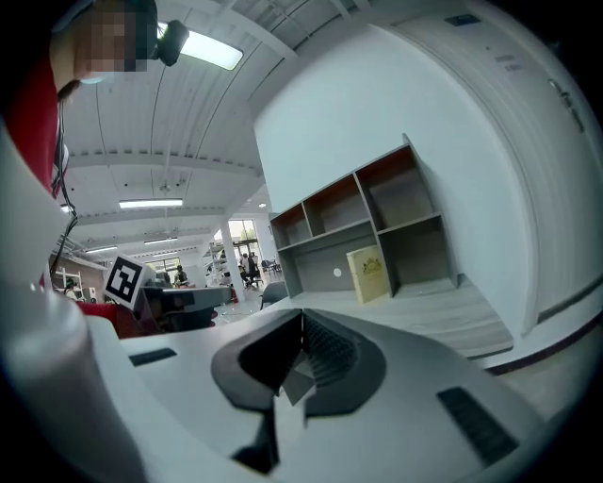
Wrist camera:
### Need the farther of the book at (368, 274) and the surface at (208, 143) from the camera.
The farther one is the surface at (208, 143).

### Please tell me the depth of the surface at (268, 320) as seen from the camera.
Estimated at 8.1 centimetres.

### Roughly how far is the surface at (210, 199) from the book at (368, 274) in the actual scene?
Somewhere around 390.4 centimetres.

